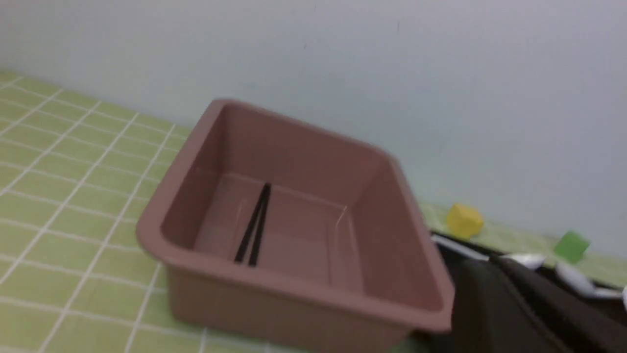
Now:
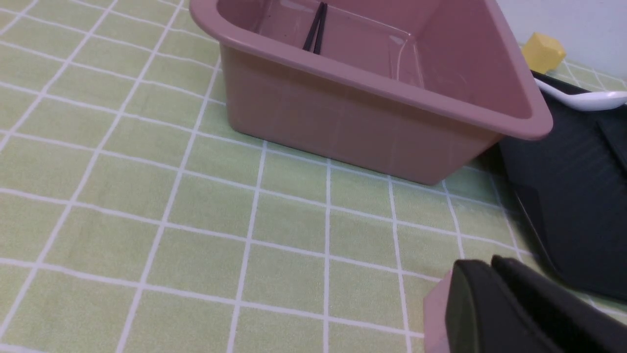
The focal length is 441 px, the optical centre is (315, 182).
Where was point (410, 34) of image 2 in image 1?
[346, 207]
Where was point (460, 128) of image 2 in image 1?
[381, 321]
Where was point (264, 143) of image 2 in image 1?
[204, 330]
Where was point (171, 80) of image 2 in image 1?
[118, 271]
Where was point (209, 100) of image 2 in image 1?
[153, 290]
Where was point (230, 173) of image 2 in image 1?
out of view
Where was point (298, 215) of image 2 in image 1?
out of view
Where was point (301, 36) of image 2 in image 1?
[246, 215]
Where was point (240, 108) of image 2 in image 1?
[180, 305]
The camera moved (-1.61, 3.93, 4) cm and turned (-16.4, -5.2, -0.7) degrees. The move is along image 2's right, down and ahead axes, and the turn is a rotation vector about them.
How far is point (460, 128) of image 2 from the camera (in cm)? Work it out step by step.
In image 1: (381, 321)
Lens distortion: small
With the camera's turn undone = (381, 321) rotated by (16.4, 5.2, 0.7) degrees = (418, 193)
Shift in y = 193 - 128 = 65 px
Pixels from centre = 193 - 182 = 11 px
Depth = (focal length · move down - pixels from centre · move ahead) / shift = (441 · 3.93 - 11 · 4) / 65 = (1733.13 - 44) / 65 = 1689.13 / 65 = 26.0 cm
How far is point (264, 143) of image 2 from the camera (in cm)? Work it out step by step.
In image 1: (204, 330)
Lens distortion: small
With the camera's turn undone = (204, 330) rotated by (16.4, 5.2, 0.7) degrees = (250, 196)
Shift in y = 196 - 143 = 53 px
Pixels from centre = 196 - 182 = 14 px
Depth = (focal length · move down - pixels from centre · move ahead) / shift = (441 · 3.93 - 14 · 4) / 53 = (1733.13 - 56) / 53 = 1677.13 / 53 = 31.6 cm
